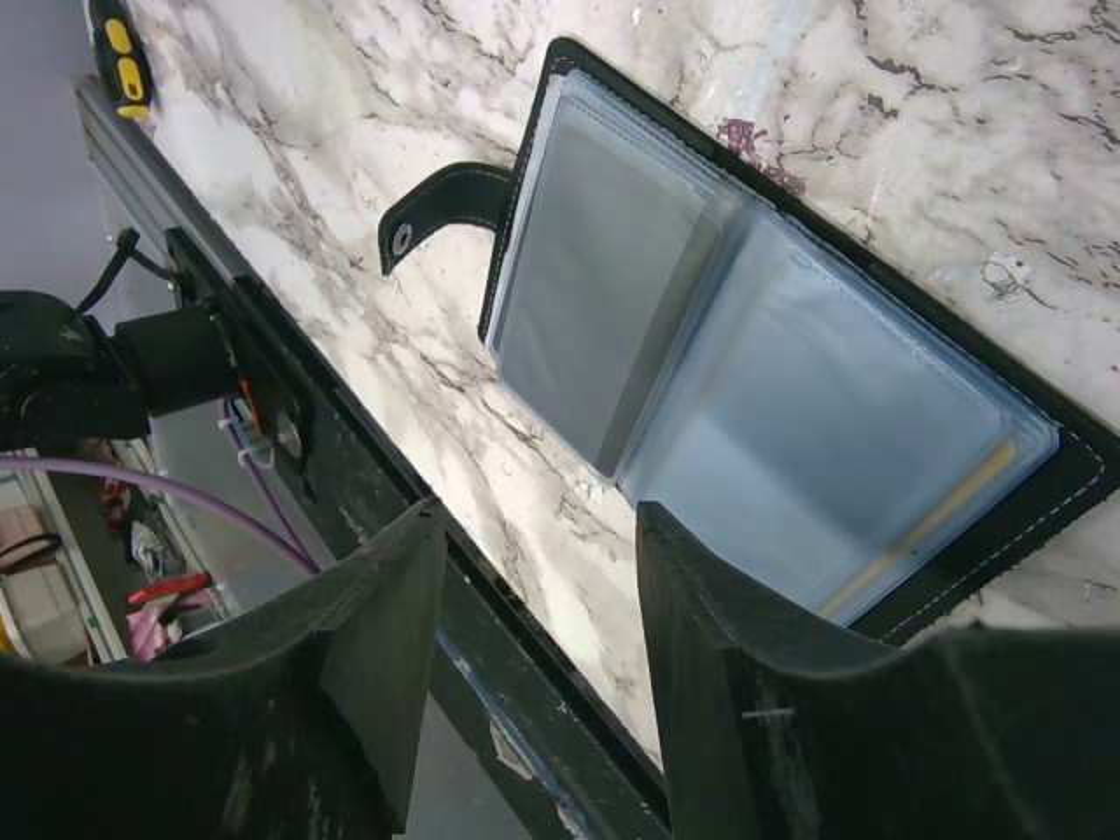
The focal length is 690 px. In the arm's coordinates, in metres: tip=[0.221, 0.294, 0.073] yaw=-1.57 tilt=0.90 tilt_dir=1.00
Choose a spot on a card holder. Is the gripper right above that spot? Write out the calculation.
Card holder: at (744, 368)
Going straight down, the gripper lands at: (681, 443)
Offset right in the picture ≈ 0.018 m
Offset up in the picture ≈ 0.025 m
Picture right, in the arm's axes = (cos(yaw), sin(yaw)) = (cos(-1.57), sin(-1.57)) = (0.001, -1.000)
Picture up, in the arm's axes = (-sin(yaw), cos(yaw)) = (1.000, 0.001)
Move = offset right · picture right + offset up · picture up = 0.018 · (0.001, -1.000) + 0.025 · (1.000, 0.001) = (0.025, -0.018) m
Target = tip + move = (0.221, 0.294) + (0.025, -0.018) = (0.246, 0.276) m
Length of the move = √(0.025² + (-0.018)²) = 0.031 m
Lined up (within 0.02 m)? 0.031 ≥ 0.02, so no
